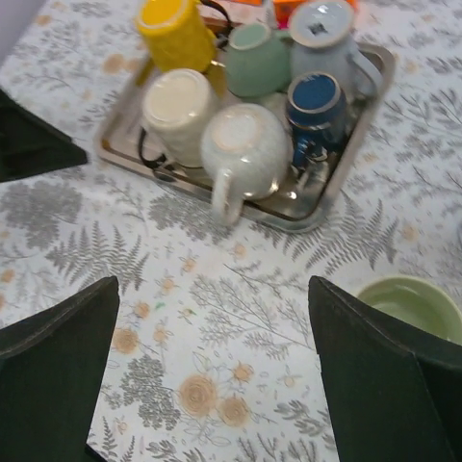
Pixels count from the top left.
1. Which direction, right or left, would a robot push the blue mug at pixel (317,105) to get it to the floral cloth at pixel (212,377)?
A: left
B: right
A: left
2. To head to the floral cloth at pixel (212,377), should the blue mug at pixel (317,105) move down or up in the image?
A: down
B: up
A: down
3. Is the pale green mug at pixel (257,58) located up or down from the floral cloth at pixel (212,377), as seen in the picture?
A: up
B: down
A: up
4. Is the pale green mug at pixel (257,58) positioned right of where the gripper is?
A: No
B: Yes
B: Yes
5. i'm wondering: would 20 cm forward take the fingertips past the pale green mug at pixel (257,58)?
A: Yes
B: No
B: No
